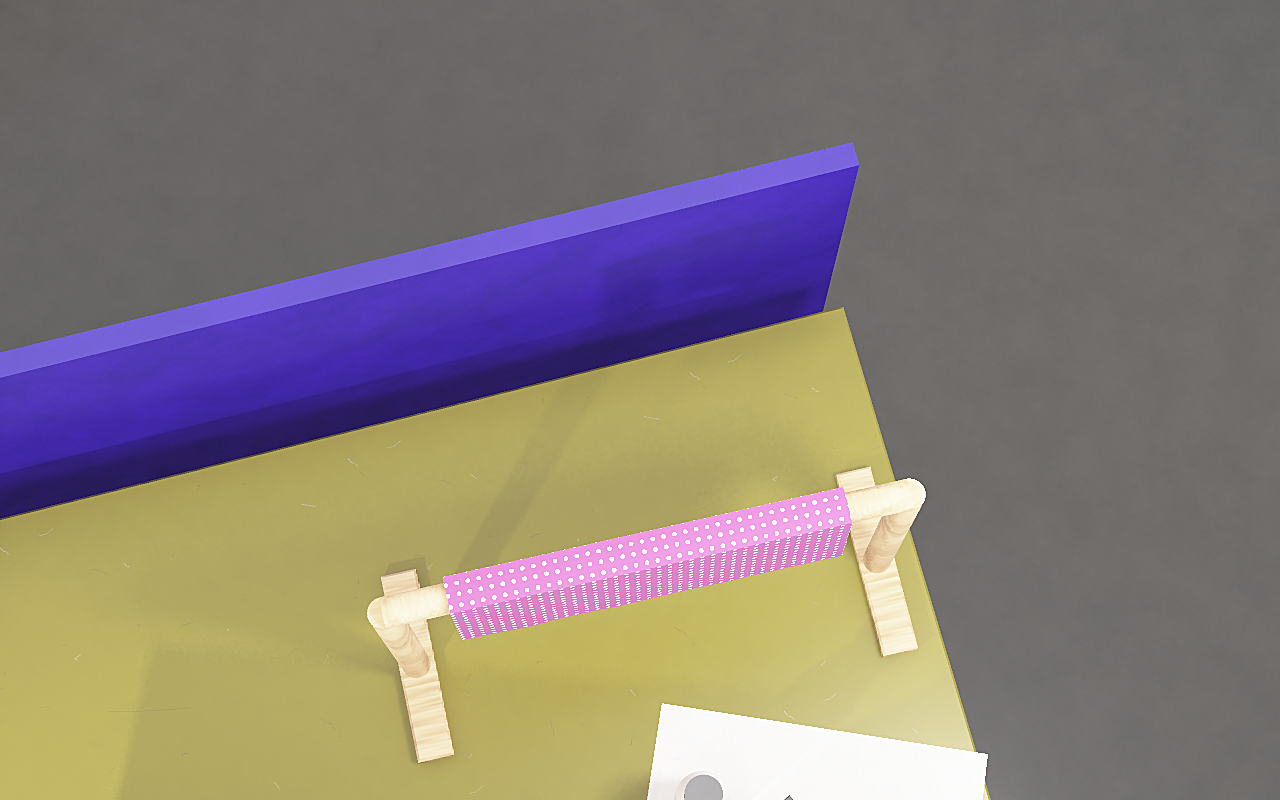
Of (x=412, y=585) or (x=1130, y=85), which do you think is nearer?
(x=412, y=585)

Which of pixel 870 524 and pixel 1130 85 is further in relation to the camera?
pixel 1130 85

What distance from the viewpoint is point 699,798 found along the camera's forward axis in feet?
5.705

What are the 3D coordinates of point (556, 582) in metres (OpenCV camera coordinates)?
(-0.061, 0.132, 1.636)

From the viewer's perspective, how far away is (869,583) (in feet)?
6.229

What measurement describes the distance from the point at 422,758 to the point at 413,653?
5.10 inches

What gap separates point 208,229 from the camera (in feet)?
9.389

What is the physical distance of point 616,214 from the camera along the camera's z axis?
1.782m

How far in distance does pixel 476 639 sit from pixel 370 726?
114mm

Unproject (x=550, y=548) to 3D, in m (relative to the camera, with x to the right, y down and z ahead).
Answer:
(-0.076, 0.126, 1.920)

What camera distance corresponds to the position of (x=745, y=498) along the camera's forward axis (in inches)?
76.00

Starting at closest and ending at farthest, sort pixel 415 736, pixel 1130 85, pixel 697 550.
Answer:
pixel 697 550
pixel 415 736
pixel 1130 85

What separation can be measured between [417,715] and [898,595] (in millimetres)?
414

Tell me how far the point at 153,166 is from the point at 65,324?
0.233 metres

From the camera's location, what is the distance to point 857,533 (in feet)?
6.266

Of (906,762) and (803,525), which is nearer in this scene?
(803,525)

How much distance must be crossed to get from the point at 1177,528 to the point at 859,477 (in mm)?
960

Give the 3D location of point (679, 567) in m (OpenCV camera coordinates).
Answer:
(0.029, 0.123, 1.658)

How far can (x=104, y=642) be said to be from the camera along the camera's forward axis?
1.899 meters

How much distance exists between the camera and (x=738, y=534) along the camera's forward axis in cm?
164.4

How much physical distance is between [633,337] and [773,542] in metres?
0.473

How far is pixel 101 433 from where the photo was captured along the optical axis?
6.385 ft

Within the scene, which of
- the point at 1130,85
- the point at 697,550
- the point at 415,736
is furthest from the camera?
the point at 1130,85
